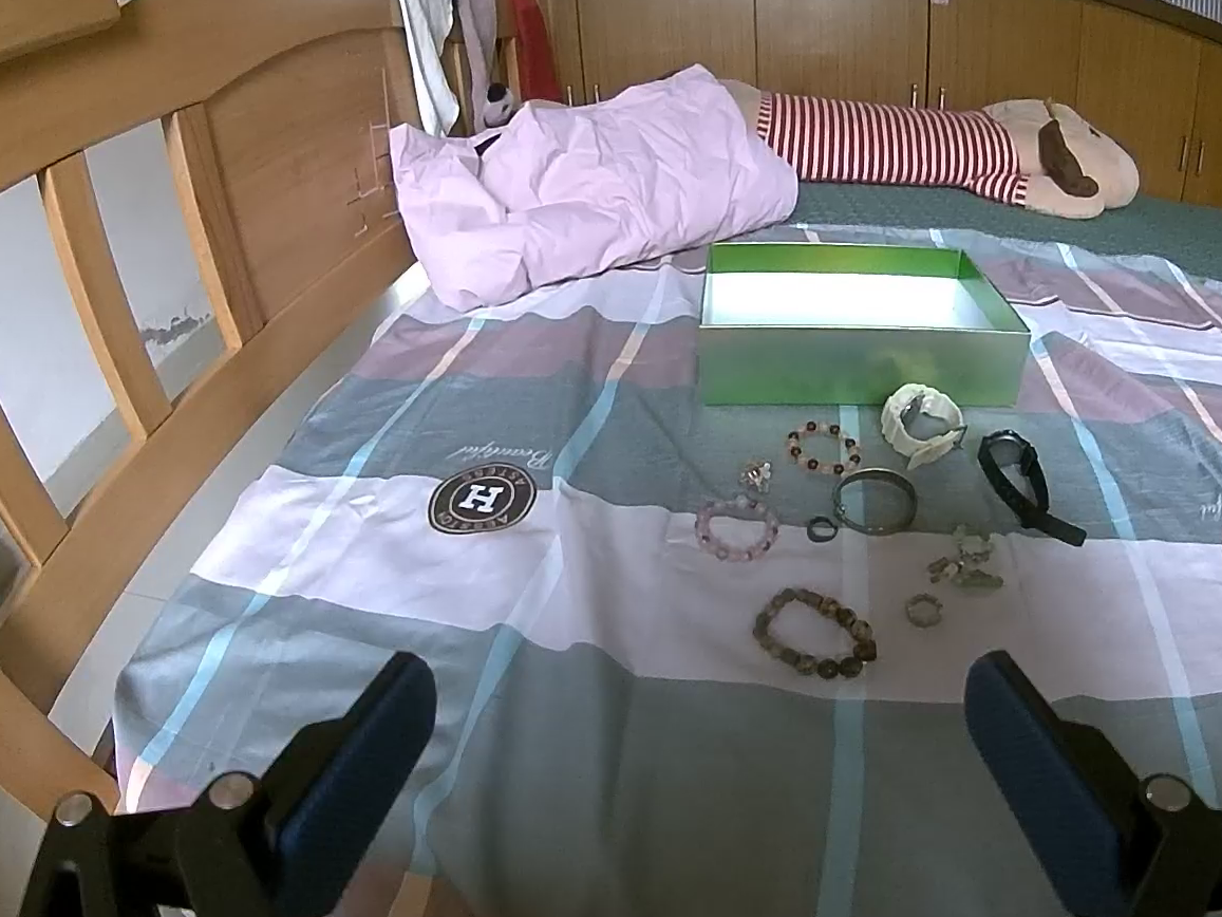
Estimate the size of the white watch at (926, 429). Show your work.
Actual size ≈ 6.2 cm
Endpoints: (896, 389), (946, 455)
Size in the image = √((946 − 896)² + (455 − 389)²) = 83 px
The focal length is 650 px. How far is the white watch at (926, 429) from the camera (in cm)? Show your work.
Depth = focal length × actual size / size in the image = 650 × 6.2 / 83 = 48.6 cm
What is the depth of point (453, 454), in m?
0.49
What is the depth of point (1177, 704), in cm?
28.1
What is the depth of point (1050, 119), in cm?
100.0
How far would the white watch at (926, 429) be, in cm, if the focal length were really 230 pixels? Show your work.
Depth = focal length × actual size / size in the image = 230 × 6.2 / 83 = 17.2 cm
